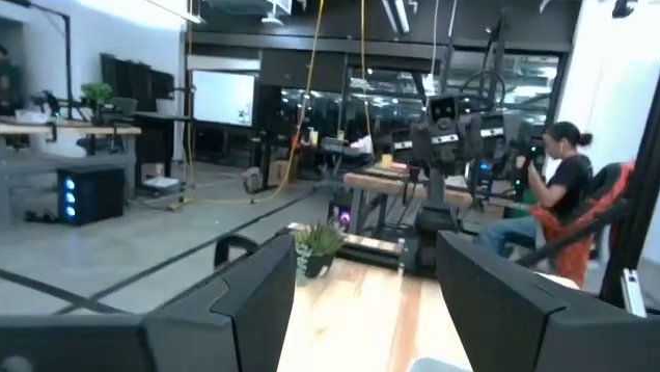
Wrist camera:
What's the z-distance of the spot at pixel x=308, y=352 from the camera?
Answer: It's 46 cm away.
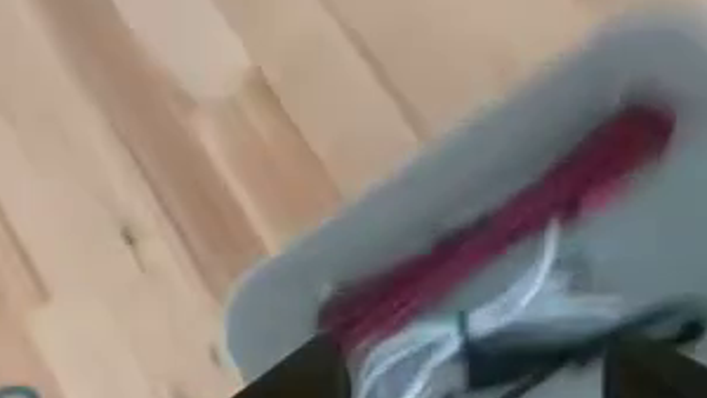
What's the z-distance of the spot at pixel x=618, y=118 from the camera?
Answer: It's 31 cm away.
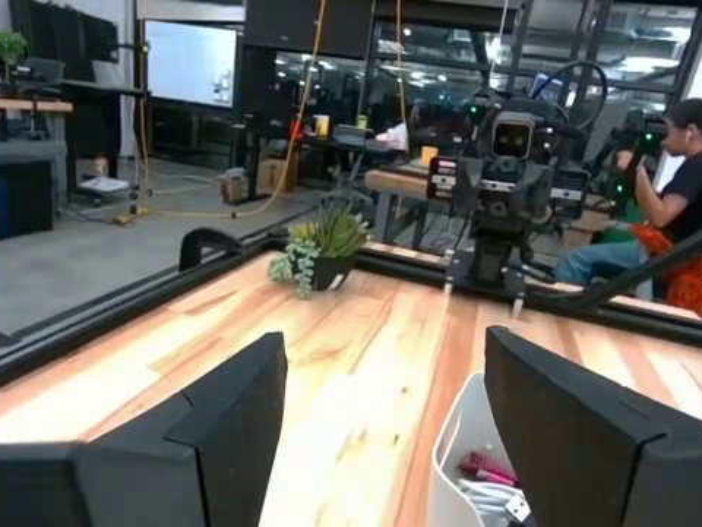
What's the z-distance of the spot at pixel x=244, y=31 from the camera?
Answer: It's 432 cm away.
